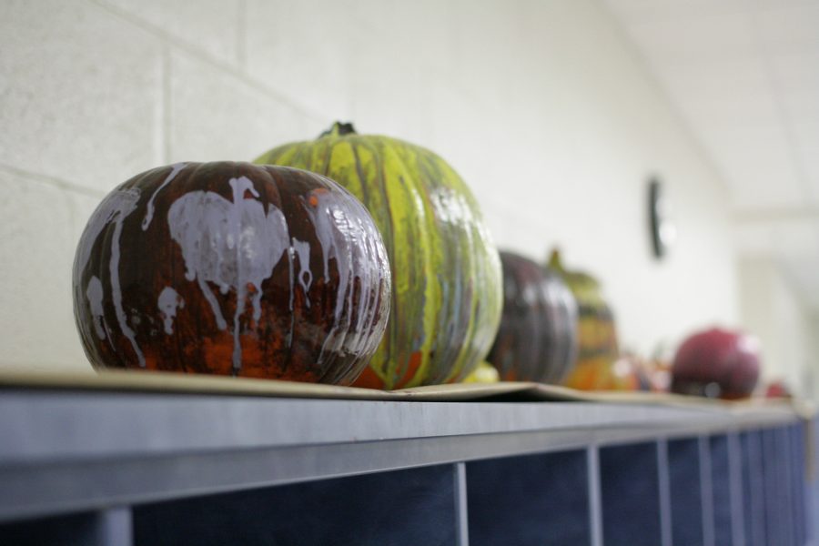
* **camera-nearest of the dark brown painted pumpkin seen at (232,274) and the blurred pumpkin seen at (591,334):** the dark brown painted pumpkin
* **the green pumpkin seen at (416,254) max extent:** 1 foot
* **measured depth of the green pumpkin seen at (416,254):** 5 feet
